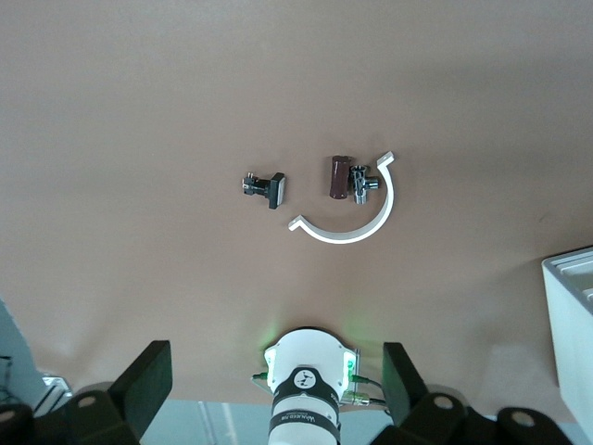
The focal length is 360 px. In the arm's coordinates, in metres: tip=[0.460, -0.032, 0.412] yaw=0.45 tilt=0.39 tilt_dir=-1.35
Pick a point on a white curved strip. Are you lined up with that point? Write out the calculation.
White curved strip: pixel (328, 236)
Spot straight below the gripper: (316, 142)
Offset right in the image: about 0.020 m
Offset up in the image: about -0.154 m
Image right, in the arm's axes = (cos(yaw), sin(yaw)) = (cos(0.45), sin(0.45)) = (0.900, 0.435)
Image up, in the arm's axes = (-sin(yaw), cos(yaw)) = (-0.435, 0.900)
Move = offset right * image right + offset up * image up = 0.020 * (0.900, 0.435) + (-0.154) * (-0.435, 0.900) = (0.085, -0.130) m
Target = tip + move = (0.460, -0.032) + (0.085, -0.130) = (0.545, -0.162) m
Distance to move = sqrt(0.085^2 + (-0.130)^2) = 0.155 m
Lined up (within 0.02 m)? 0.155 >= 0.02, so no
